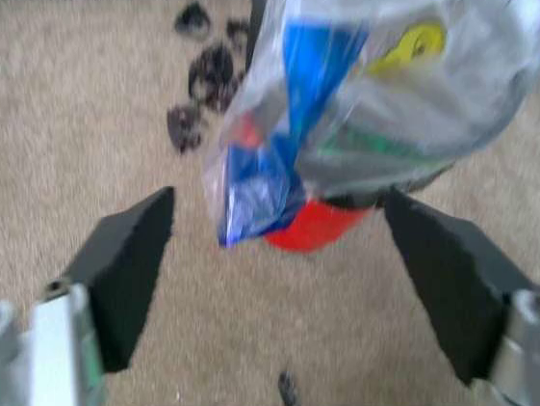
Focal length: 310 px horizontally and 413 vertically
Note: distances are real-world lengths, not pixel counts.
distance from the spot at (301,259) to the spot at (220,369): 6.1in.
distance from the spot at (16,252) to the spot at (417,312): 21.0in.
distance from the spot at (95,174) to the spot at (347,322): 14.8in.
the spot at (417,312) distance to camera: 18.0in.
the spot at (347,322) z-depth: 17.1in.
